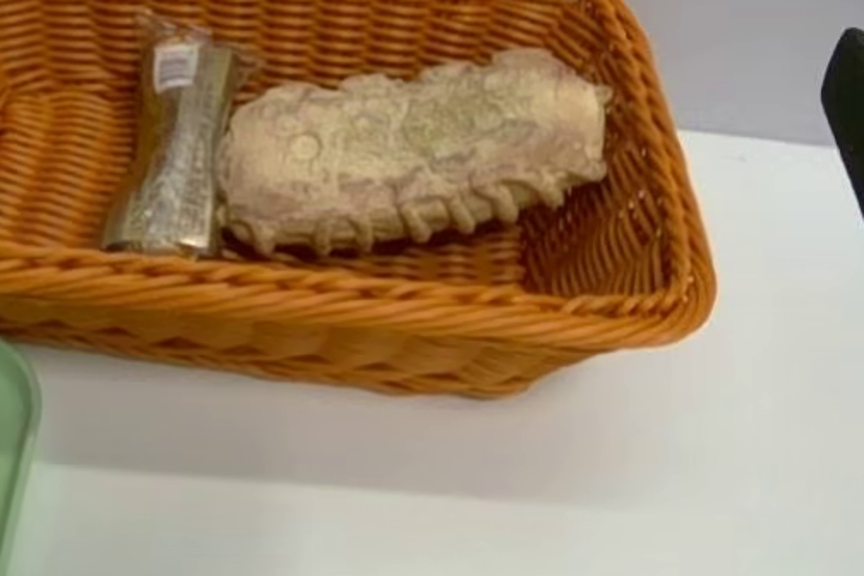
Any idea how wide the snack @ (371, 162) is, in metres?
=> 0.062 m
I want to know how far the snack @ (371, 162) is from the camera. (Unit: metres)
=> 0.417 m
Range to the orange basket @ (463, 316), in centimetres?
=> 33.0 cm
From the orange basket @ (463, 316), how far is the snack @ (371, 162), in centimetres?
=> 9.9 cm
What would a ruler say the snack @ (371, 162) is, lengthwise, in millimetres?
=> 142 mm
